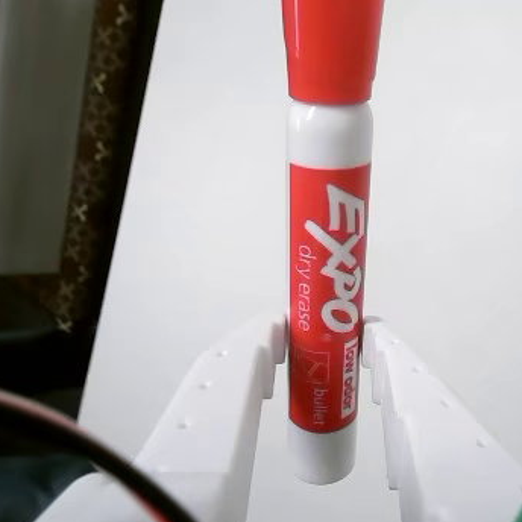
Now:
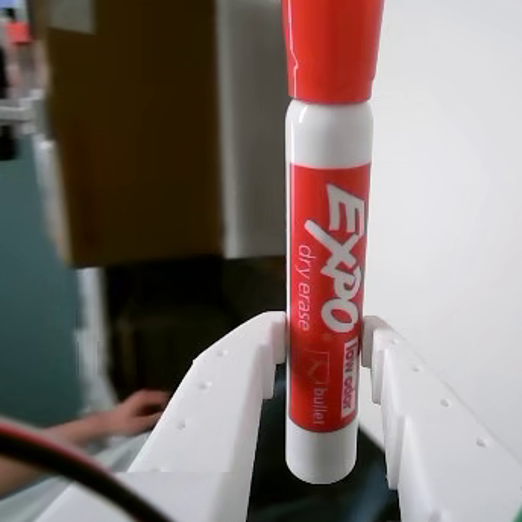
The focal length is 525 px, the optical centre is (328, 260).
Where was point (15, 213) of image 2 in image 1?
out of view
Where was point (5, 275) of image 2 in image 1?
out of view
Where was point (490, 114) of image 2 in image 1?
hidden
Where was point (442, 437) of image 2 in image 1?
on the gripper
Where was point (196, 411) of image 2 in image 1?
on the gripper
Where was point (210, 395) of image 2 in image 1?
on the gripper
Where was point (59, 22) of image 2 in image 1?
out of view
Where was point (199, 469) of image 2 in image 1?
on the gripper
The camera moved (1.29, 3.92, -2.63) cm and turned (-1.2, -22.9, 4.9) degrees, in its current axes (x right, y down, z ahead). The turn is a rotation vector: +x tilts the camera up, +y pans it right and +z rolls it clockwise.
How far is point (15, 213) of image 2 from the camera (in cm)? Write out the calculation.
In image 1: out of view, so can't triangulate
Depth by eye ~ 224.6 cm
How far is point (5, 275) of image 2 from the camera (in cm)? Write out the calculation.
In image 1: out of view, so can't triangulate
Depth by eye ~ 227.5 cm
